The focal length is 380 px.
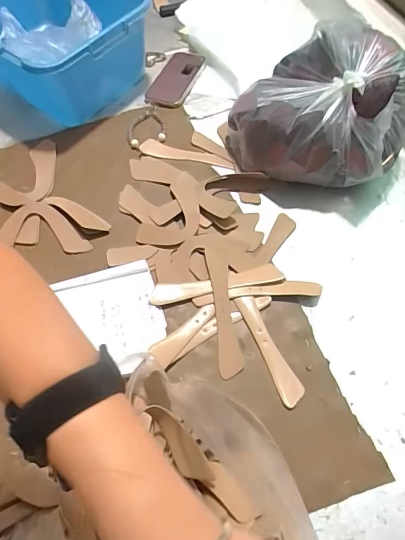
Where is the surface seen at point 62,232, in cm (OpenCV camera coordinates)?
(-22.5, -6.0, 61.1)

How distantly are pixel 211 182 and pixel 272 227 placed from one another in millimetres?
131

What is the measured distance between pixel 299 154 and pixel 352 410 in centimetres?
36.5

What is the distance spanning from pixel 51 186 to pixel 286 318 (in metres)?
0.45

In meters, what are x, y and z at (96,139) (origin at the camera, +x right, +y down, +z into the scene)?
(-0.193, -0.237, 0.696)

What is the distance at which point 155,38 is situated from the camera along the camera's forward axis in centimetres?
85.1

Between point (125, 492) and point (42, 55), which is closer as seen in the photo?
point (125, 492)

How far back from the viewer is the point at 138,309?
0.55 m

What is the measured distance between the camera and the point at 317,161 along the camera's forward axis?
1.906 feet

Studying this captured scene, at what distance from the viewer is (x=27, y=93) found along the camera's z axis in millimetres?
736

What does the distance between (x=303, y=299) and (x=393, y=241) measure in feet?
0.63

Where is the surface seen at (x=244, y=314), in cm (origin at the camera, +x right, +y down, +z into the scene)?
(6.0, 6.4, 55.0)

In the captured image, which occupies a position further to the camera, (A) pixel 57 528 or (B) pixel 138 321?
(B) pixel 138 321

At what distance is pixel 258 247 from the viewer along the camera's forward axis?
0.60 metres

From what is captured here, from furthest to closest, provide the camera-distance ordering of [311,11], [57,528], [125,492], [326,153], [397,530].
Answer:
[311,11], [326,153], [397,530], [57,528], [125,492]

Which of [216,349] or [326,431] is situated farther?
[216,349]

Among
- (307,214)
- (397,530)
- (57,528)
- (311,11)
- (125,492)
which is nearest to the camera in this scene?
(125,492)

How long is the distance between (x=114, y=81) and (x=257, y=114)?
31.2 cm

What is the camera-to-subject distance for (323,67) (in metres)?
0.60

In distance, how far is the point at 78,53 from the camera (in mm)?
618

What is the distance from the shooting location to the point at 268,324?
1.804 feet

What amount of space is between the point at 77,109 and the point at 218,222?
0.39m

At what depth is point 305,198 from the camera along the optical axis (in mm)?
645
